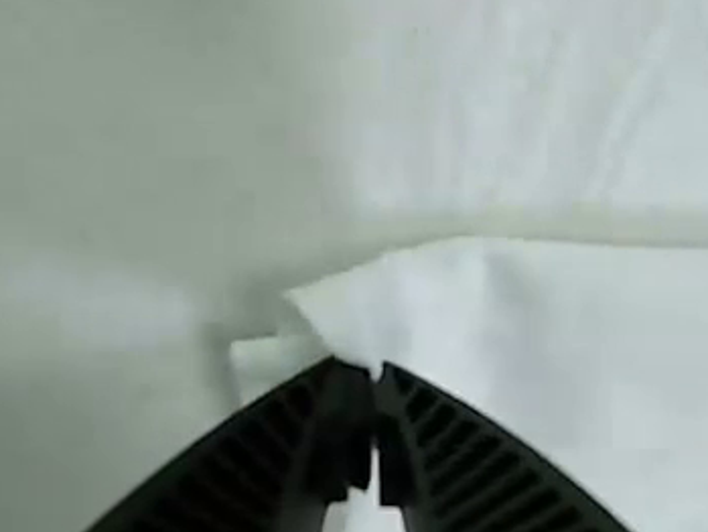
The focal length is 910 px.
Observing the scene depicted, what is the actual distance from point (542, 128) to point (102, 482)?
87 millimetres

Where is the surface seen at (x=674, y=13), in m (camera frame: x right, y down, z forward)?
(0.038, -0.030, 0.107)

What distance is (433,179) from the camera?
11.9cm

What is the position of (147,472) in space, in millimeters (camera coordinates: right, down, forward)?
(-32, 32, 145)

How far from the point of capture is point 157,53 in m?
0.113

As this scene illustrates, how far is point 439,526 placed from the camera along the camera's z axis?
0.096 m

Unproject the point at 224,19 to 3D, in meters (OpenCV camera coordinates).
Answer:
(-0.015, -0.029, 0.110)

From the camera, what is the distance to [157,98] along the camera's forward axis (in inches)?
4.54

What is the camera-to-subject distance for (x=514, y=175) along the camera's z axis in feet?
0.388

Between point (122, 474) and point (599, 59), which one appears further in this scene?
point (122, 474)

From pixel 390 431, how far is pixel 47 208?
0.176 feet

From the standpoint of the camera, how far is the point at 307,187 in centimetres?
12.0

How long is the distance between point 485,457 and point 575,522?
1.5 cm

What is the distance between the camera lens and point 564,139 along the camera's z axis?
115 millimetres

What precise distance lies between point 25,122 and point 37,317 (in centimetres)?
2.9

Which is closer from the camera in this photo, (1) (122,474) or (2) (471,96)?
(2) (471,96)

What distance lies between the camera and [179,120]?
0.117 metres

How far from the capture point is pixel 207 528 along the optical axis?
0.319 ft

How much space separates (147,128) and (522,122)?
0.155 feet

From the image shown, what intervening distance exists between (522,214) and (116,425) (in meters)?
0.068
